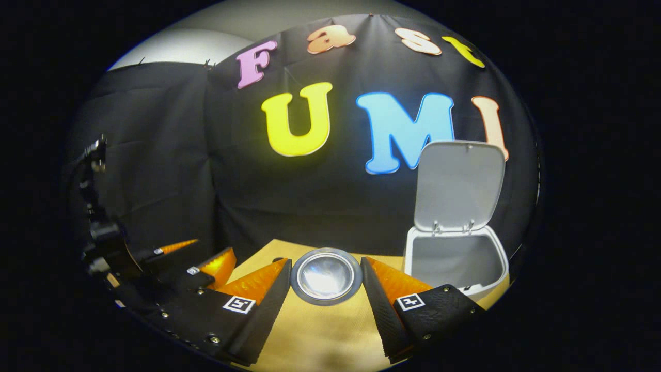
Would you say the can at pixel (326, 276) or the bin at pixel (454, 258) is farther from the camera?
My answer is the bin.
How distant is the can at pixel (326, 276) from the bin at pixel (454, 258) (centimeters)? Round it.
The distance is about 33 cm.
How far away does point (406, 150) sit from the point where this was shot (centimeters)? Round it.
Close to 46 cm.
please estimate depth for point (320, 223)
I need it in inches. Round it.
Somewhere near 24 in.
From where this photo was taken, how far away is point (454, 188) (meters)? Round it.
0.22 m or so.
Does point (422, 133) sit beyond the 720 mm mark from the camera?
No.
